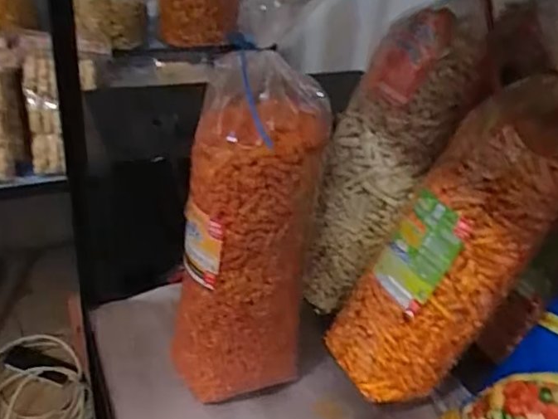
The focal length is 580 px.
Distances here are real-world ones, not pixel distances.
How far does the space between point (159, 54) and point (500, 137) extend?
113.8 cm

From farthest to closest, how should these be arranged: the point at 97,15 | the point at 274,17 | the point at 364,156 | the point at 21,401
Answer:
the point at 21,401 > the point at 97,15 > the point at 364,156 > the point at 274,17

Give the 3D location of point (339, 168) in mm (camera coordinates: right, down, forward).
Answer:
(81, -55, 796)

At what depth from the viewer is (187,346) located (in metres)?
0.680

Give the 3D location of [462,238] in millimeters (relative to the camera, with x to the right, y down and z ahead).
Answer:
(191, 31, 621)

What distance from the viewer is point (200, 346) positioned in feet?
2.208

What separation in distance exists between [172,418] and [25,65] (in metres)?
0.747

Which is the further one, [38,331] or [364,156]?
[38,331]

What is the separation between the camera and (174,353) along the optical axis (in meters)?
0.701

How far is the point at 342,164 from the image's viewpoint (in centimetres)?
79.0

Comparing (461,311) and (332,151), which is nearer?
(461,311)

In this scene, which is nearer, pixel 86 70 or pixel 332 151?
pixel 332 151

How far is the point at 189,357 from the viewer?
0.688m

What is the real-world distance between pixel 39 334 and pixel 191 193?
120.2 cm

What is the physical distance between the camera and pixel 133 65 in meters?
1.391

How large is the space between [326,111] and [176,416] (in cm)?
41.2

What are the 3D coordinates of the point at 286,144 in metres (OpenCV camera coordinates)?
(0.007, -0.065, 0.595)

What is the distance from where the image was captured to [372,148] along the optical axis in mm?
755

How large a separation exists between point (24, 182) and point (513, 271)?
89.9 centimetres

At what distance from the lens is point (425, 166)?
0.750 m

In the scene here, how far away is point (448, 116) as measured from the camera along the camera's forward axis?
0.729m

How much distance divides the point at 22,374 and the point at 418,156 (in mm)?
1318

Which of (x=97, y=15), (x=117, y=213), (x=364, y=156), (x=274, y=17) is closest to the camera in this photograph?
(x=274, y=17)
